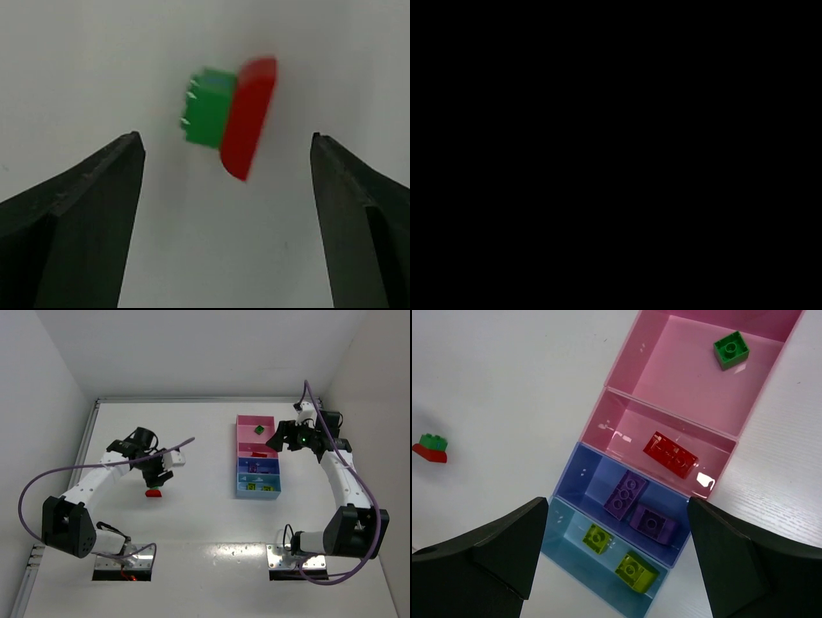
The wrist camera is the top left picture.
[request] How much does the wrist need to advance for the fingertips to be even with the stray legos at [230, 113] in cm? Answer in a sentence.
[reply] To be level with the stray legos at [230, 113], the gripper must still advance 6.2 cm.
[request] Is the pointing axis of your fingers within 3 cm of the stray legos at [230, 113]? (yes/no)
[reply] no
